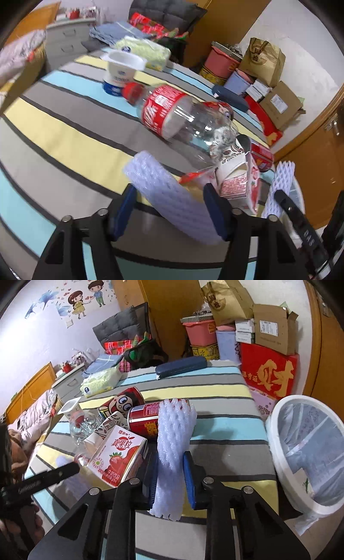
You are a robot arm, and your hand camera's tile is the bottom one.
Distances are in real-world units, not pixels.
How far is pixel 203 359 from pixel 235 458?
0.292 metres

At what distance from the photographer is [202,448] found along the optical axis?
0.553ft

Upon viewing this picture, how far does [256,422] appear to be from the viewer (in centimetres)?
17.1

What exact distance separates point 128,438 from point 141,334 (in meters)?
0.791

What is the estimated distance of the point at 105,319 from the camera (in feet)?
3.582

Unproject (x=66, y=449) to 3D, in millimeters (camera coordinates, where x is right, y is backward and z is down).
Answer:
(-239, -237, 63)

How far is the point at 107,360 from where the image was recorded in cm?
80.3

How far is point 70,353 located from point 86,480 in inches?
64.72

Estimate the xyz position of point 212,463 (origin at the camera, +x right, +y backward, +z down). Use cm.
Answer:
(5.3, -14.9, 4.9)

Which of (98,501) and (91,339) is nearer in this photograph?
(98,501)

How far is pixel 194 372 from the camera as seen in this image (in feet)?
1.095

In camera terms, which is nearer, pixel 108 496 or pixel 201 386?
pixel 108 496

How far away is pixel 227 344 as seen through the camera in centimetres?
73.6

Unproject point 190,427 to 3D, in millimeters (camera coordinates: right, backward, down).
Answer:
(21, -123, 4)

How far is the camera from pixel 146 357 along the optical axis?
0.775m

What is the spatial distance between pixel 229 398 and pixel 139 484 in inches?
8.56

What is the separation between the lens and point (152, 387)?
32.5 cm

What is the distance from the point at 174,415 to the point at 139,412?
7.4cm

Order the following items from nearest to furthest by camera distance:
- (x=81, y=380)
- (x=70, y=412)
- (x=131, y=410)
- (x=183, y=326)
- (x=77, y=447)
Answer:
(x=131, y=410) → (x=77, y=447) → (x=70, y=412) → (x=183, y=326) → (x=81, y=380)

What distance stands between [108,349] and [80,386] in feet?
1.595

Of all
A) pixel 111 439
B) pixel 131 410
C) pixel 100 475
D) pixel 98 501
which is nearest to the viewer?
pixel 98 501

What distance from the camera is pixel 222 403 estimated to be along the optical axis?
0.723ft
